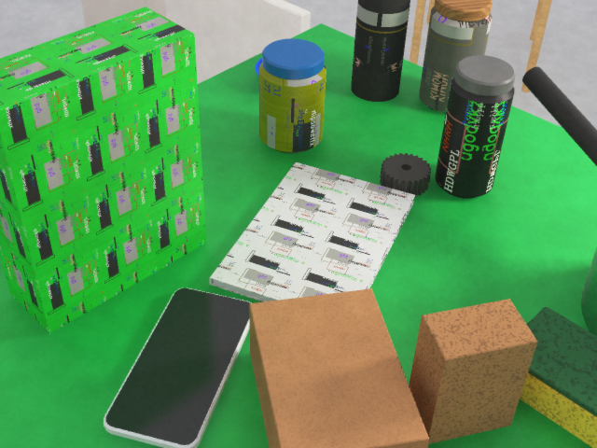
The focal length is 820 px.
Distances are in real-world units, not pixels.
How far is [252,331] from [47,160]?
20.4 centimetres

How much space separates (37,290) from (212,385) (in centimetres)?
16.2

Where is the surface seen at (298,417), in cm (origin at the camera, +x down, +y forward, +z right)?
(13.3, 56.2, 0.0)

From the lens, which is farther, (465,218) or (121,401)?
(465,218)

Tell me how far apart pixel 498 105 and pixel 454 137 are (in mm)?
56

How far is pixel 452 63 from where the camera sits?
0.929m

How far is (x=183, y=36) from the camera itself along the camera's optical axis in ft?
2.100

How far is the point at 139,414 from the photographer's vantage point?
0.623 meters

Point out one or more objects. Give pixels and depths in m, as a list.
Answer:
- box [98, 162]: 0.639 m
- phone [180, 371]: 0.657 m

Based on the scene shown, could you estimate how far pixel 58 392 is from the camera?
64.7cm

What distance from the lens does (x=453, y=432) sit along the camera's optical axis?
0.619 meters

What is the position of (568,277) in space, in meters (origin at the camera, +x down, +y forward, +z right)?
(0.050, 0.766, 0.253)

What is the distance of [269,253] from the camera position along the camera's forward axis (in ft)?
2.515

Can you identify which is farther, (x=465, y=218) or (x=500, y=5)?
(x=500, y=5)

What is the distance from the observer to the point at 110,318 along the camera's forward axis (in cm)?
70.9

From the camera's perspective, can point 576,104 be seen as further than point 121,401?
Yes

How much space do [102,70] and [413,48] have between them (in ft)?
7.288

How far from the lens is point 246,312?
70.9 centimetres
